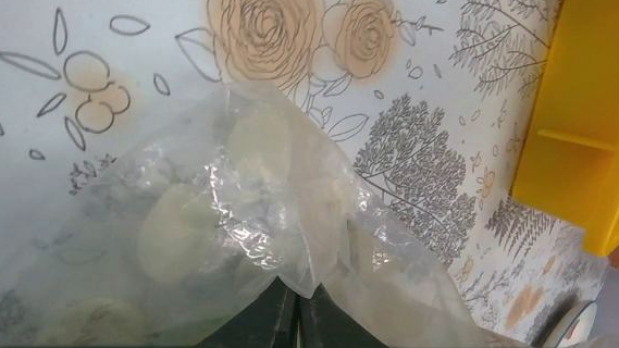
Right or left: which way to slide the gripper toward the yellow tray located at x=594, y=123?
Right.
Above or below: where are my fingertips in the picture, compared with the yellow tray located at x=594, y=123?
Below.
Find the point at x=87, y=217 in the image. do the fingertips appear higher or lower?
Lower.
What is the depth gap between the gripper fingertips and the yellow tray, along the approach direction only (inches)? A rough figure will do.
About 4 inches.
